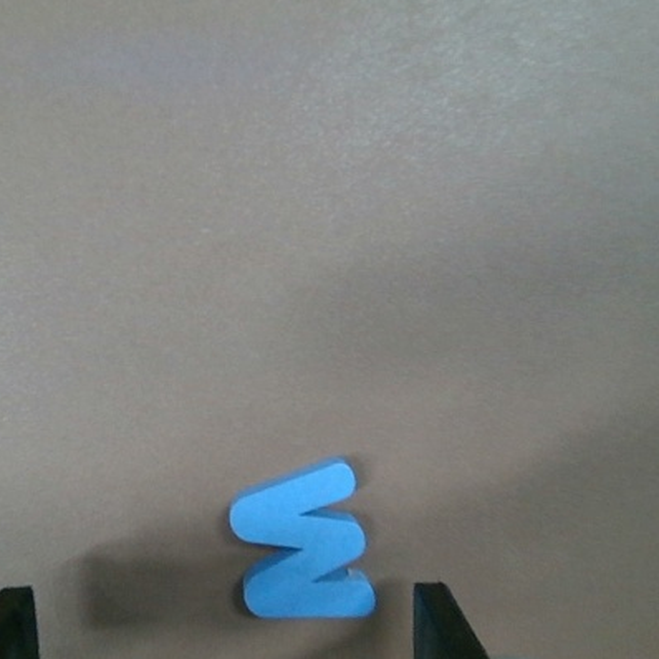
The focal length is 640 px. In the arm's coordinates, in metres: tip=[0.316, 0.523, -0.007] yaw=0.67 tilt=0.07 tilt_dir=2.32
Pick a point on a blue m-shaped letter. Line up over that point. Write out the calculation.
Blue m-shaped letter: at (307, 580)
Spot straight below the gripper: (226, 593)
Offset right in the picture ≈ 0.020 m
Offset up in the picture ≈ 0.004 m
Picture right, in the arm's axes = (cos(yaw), sin(yaw)) = (cos(0.67), sin(0.67)) = (0.784, 0.621)
Picture up, in the arm's axes = (-sin(yaw), cos(yaw)) = (-0.621, 0.784)
Move = offset right * picture right + offset up * picture up = 0.020 * (0.784, 0.621) + 0.004 * (-0.621, 0.784) = (0.013, 0.016) m
Goal = tip + move = (0.316, 0.523) + (0.013, 0.016) = (0.329, 0.539) m
Distance to move = sqrt(0.013^2 + 0.016^2) = 0.021 m
Lined up to begin with (within 0.02 m)? 0.021 >= 0.02, so no
